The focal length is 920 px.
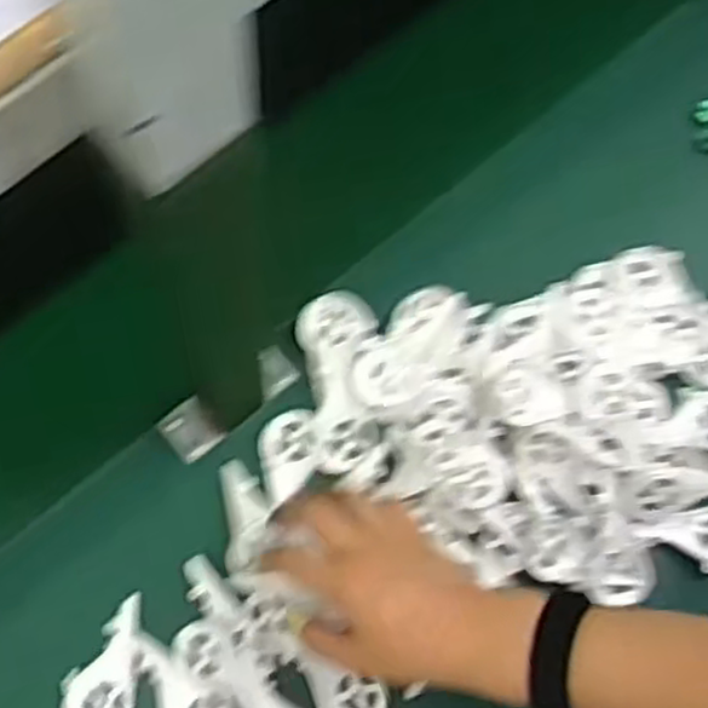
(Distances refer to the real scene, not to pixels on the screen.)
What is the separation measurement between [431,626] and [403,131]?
51.8cm

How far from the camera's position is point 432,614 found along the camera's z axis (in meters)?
0.505

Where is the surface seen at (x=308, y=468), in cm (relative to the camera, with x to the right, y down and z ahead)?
(-3.5, 8.5, 67.7)

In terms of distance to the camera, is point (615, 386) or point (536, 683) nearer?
point (536, 683)

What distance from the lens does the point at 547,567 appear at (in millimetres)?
659

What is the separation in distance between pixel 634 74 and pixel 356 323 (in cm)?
36.3

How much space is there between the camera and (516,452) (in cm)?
68.6

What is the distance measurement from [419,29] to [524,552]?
0.461 meters

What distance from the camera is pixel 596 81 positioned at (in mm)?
861

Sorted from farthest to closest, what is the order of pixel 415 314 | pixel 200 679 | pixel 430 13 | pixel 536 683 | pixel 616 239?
pixel 616 239
pixel 430 13
pixel 415 314
pixel 200 679
pixel 536 683

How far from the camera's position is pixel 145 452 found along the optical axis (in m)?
0.687

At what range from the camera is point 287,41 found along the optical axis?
2.644 ft

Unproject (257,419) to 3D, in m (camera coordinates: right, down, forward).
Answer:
(-0.073, 0.049, 0.683)

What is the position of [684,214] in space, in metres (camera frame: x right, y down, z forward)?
(0.296, -0.125, 0.876)

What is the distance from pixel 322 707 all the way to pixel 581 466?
25.2cm

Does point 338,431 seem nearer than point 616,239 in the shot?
Yes

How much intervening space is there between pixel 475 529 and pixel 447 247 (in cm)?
36.2

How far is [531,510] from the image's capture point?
65.3 centimetres

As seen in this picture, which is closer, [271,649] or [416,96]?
[271,649]

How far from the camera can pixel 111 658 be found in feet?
2.054

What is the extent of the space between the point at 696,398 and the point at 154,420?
1.321ft

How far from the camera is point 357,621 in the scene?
1.671ft

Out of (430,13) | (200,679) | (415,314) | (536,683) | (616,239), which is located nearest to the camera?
(536,683)
